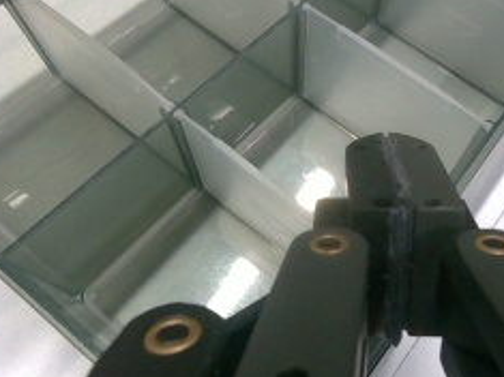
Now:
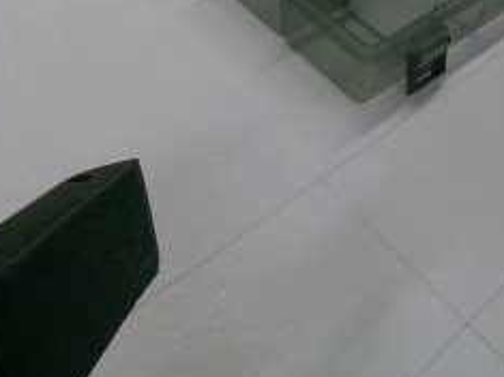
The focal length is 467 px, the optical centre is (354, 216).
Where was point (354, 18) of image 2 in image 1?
[220, 206]
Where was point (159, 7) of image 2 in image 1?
out of view
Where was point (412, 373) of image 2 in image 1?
out of view
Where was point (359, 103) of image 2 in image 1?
out of view
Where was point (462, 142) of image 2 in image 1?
out of view
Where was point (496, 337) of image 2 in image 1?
out of view
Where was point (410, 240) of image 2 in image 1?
out of view
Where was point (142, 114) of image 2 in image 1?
out of view
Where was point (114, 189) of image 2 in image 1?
on the gripper
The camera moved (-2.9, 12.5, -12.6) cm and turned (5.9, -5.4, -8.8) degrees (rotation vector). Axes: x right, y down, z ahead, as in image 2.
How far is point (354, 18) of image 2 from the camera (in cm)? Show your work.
In image 1: (220, 206)
Lens distortion: small
Corrected for the turn = (220, 206) rotated by (-5.9, 5.4, 8.8) degrees = (266, 237)
Parallax in y = 237 - 18 = 219 px
Pixels from centre = 237 - 216 = 21 px
Depth = (focal length * move down - pixels from centre * move ahead) / parallax = (467 * 12.5 - 21 * (-12.6)) / 219 = (5837.5 - (-264.6)) / 219 = 6102.1 / 219 = 27.9 cm
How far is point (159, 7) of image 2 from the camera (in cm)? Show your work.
In image 1: out of view, so can't triangulate
Depth ~ 26.6 cm
